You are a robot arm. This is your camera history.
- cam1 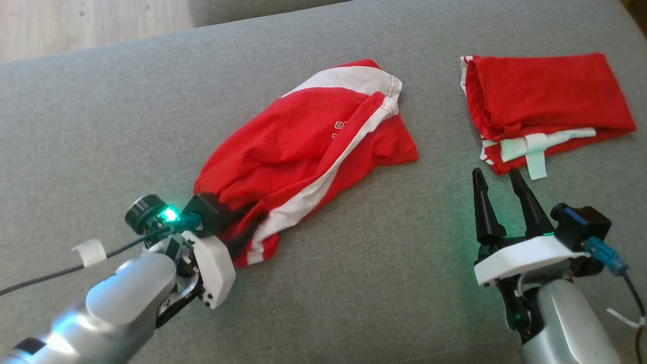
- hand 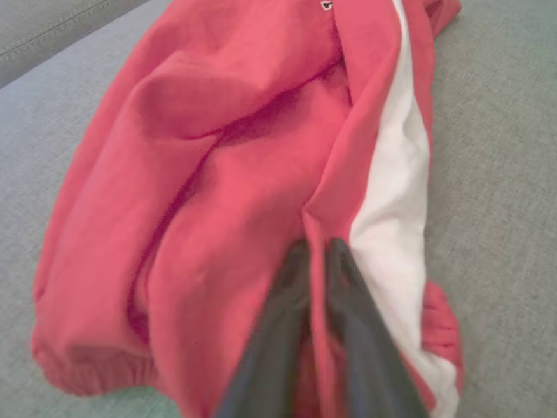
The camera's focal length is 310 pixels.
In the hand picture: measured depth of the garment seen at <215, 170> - 4.5 inches
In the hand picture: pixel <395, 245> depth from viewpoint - 3.7 inches
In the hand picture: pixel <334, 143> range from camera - 4.2 inches
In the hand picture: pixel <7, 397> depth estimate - 4.3 inches
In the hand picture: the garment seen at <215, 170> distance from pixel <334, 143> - 1.7 inches
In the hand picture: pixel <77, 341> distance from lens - 3.6 inches
